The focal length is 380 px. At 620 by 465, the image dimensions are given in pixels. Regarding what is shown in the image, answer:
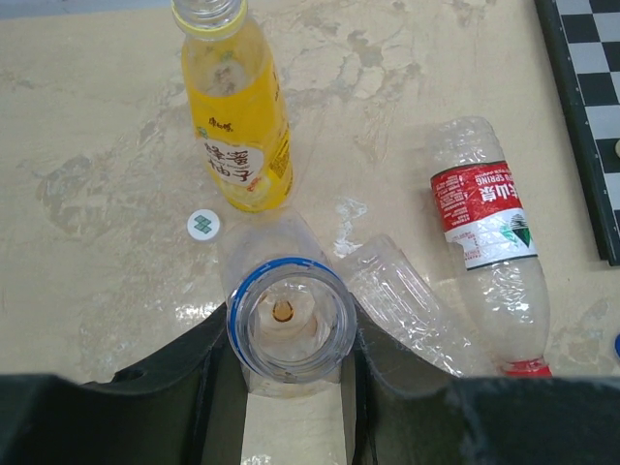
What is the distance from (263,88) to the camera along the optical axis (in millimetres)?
197

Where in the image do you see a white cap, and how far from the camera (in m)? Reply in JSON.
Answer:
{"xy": [202, 225], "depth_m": 0.331}

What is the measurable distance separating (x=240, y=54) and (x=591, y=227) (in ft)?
1.182

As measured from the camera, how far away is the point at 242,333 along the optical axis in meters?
0.107

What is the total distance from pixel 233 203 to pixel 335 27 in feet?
0.745

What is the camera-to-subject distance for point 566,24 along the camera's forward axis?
0.388 m

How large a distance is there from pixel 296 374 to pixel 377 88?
1.129 feet

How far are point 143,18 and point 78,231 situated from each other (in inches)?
9.13

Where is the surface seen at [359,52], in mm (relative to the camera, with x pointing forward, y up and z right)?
(392, 191, 46)

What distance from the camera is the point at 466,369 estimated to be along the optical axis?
27.3 centimetres

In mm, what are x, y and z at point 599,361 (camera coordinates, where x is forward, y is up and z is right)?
(330, -112, 250)

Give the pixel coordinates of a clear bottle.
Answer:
[291, 325]

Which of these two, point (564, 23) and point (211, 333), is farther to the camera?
point (564, 23)

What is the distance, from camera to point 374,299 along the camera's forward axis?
0.282 m

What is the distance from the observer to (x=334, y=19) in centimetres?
40.1

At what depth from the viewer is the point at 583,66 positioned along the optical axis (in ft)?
1.234

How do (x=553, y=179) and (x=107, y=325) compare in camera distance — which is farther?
(x=553, y=179)

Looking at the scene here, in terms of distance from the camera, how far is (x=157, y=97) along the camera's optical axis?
0.370m

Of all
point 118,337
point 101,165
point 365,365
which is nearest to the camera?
point 365,365

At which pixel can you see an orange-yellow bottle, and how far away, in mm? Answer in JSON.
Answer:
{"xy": [236, 116], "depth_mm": 196}
